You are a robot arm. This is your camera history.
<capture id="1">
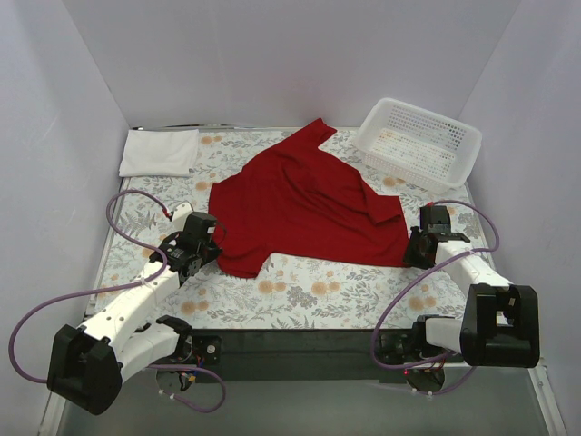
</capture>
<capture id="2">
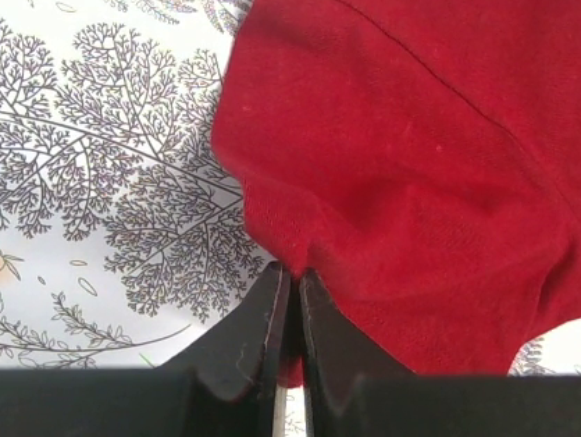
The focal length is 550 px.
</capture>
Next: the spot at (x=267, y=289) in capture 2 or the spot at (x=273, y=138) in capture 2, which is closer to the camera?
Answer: The spot at (x=267, y=289) in capture 2.
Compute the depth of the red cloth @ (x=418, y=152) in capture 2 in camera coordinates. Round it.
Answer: 23 centimetres.
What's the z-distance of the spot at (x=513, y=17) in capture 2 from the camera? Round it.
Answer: 23 centimetres.
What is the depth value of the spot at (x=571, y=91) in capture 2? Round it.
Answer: 24 centimetres.
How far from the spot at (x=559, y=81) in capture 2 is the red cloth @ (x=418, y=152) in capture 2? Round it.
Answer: 7 centimetres.
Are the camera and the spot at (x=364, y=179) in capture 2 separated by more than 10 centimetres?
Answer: Yep.
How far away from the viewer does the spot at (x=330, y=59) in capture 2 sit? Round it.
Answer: 21 centimetres.
